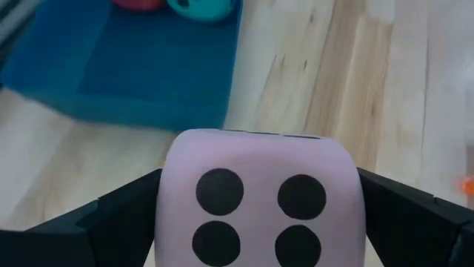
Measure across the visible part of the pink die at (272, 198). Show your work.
Actual size ≈ 7.5 cm
Edge pixels: (158, 198), (363, 198)
Size in pixels = 363 - 158 = 205 px
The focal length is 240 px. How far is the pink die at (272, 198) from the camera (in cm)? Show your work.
Distance = focal length * actual size / size in pixels = 240 * 7.5 / 205 = 8.8 cm
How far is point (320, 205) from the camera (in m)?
0.083
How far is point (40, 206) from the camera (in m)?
0.216
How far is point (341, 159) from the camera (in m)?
0.088
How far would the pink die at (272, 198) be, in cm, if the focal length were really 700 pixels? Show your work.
Distance = focal length * actual size / size in pixels = 700 * 7.5 / 205 = 25.6 cm
